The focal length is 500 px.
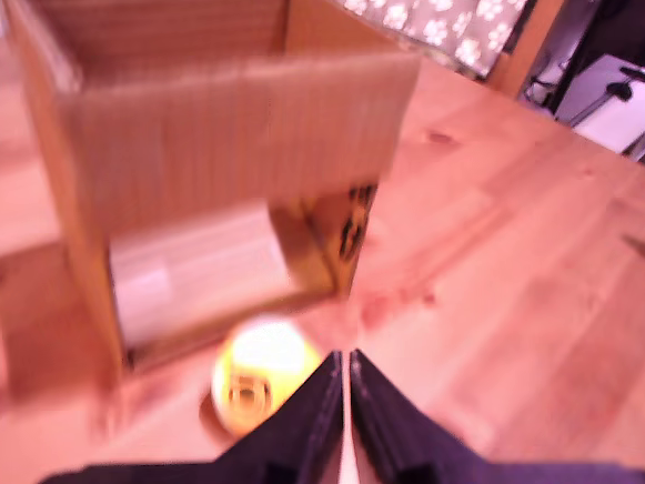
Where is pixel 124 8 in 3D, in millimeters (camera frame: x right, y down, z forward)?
(-97, -115, 252)

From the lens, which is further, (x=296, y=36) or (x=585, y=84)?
(x=585, y=84)

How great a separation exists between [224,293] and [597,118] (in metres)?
1.41

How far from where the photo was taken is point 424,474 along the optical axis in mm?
56

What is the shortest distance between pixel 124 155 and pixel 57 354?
15.5 cm

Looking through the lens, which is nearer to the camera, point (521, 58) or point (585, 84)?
point (521, 58)

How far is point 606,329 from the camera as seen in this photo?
1.179 ft

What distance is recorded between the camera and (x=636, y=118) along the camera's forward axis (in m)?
1.44

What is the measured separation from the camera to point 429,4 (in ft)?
2.21

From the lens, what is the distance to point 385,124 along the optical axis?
0.25 meters

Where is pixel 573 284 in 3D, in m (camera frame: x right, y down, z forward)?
(0.194, 0.033, 0.388)

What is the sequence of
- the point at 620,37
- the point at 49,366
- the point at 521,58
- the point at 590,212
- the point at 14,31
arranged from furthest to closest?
the point at 620,37 → the point at 521,58 → the point at 590,212 → the point at 49,366 → the point at 14,31

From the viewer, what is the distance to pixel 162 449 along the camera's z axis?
25.2 centimetres

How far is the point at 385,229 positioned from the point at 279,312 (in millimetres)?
125

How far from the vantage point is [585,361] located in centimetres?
33.4

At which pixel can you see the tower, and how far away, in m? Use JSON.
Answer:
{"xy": [234, 140], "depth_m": 0.207}

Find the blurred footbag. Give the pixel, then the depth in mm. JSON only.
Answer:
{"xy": [258, 373], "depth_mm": 246}

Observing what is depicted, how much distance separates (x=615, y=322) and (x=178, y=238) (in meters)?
0.31

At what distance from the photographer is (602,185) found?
0.50 metres
